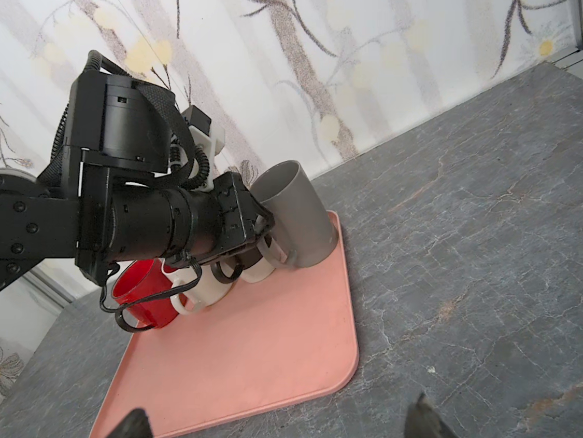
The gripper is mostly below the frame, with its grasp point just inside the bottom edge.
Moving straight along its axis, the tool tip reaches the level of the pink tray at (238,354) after 25.8 centimetres.
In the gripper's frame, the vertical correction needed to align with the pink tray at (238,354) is 23.6 centimetres down.
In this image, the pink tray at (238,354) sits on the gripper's left.
